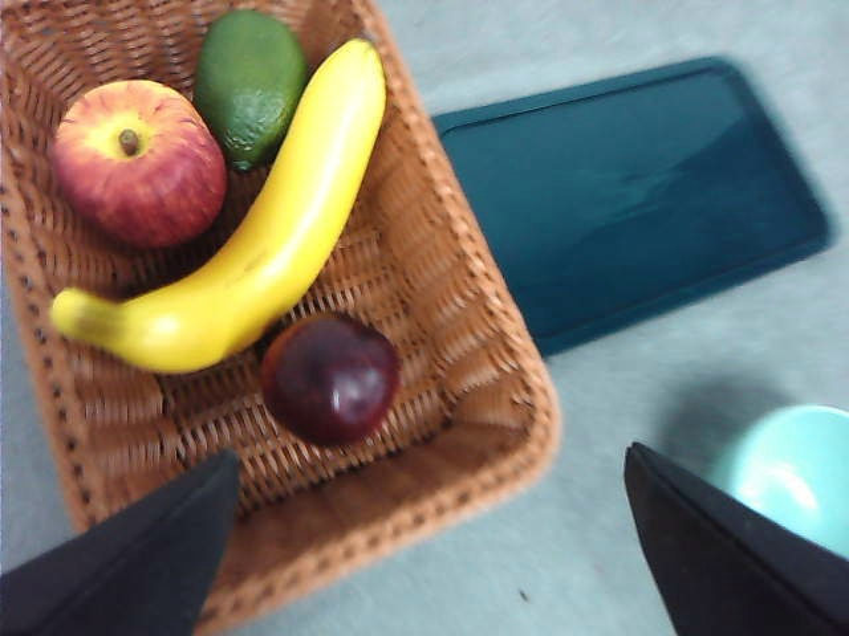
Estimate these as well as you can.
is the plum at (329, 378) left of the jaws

Yes.

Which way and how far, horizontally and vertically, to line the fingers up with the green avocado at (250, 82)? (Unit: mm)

89 mm to the left, 76 mm up.

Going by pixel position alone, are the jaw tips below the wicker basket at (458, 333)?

Yes.

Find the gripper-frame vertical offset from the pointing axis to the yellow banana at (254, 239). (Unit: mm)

8 mm up.

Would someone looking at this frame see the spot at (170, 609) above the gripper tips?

No.

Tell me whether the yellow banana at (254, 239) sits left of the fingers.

Yes.

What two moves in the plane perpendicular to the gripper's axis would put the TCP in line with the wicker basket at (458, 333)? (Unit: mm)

11 mm to the right, 41 mm down.

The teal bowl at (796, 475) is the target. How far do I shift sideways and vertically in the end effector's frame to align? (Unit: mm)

214 mm to the right, 142 mm down.

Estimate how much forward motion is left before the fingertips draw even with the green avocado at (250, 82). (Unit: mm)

206 mm.

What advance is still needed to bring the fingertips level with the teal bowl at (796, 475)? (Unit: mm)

199 mm.

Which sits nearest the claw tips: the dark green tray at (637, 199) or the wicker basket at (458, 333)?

The wicker basket.

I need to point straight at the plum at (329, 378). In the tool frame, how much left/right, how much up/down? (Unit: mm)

44 mm to the left, 39 mm down.

